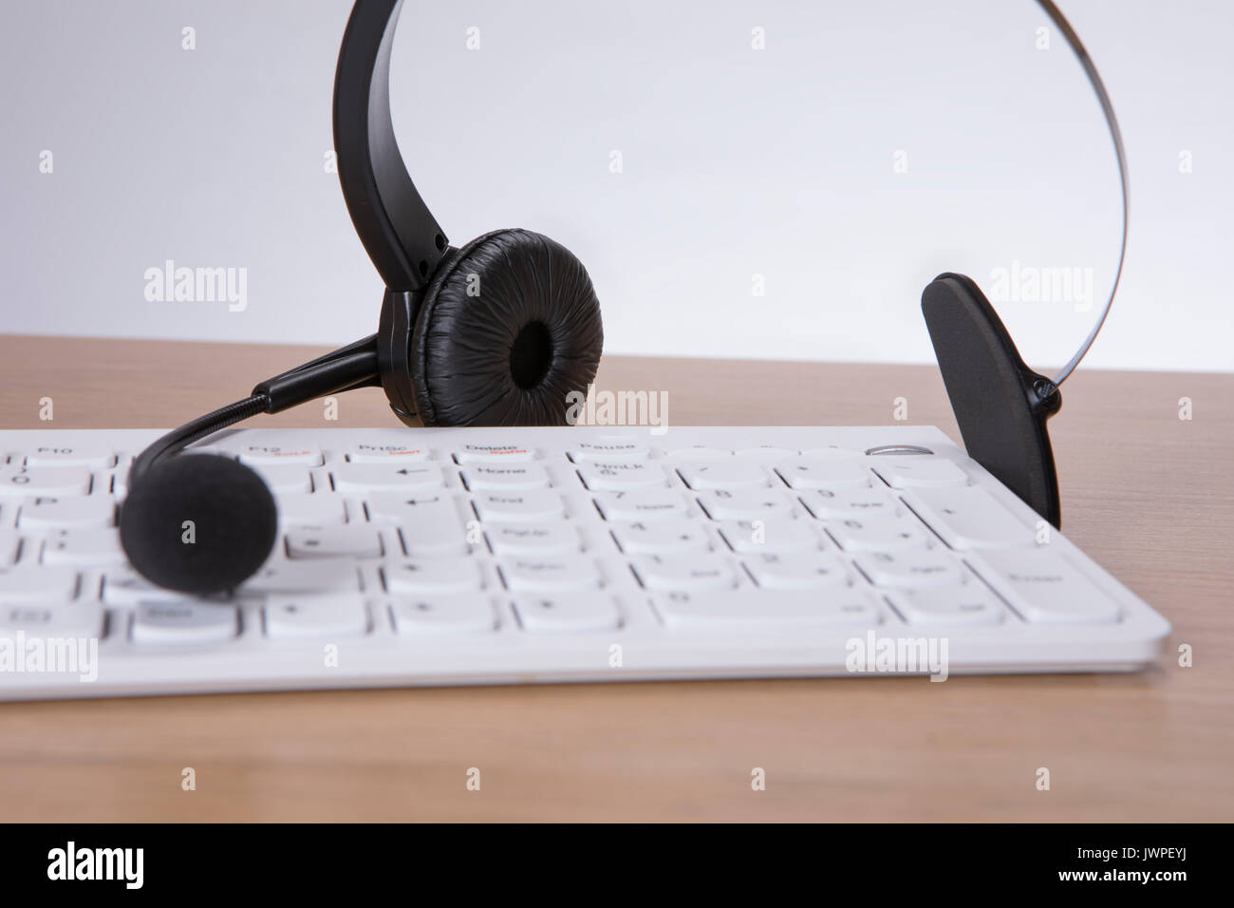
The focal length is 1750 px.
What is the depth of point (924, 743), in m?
0.25
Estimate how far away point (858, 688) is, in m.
0.27
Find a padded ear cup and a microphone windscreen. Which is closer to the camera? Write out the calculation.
Padded ear cup: pixel (505, 333), depth ≈ 39.2 cm
Microphone windscreen: pixel (198, 524), depth ≈ 26.2 cm
Comparison: 26.2 < 39.2
Closer to the camera: microphone windscreen
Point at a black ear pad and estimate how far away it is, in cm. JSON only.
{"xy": [994, 391], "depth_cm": 34.9}
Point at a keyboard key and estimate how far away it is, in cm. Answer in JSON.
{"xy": [768, 609], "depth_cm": 27.0}
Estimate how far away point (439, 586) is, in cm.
27.2
